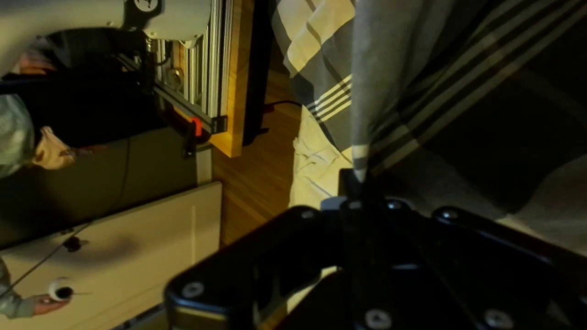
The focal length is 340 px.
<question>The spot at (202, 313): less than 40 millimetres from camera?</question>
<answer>no</answer>
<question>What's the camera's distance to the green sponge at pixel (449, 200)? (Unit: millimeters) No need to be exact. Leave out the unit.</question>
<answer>not found</answer>
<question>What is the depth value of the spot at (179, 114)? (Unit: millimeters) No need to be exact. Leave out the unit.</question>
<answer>764</answer>
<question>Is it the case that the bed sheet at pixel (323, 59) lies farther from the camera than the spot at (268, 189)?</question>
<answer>no</answer>
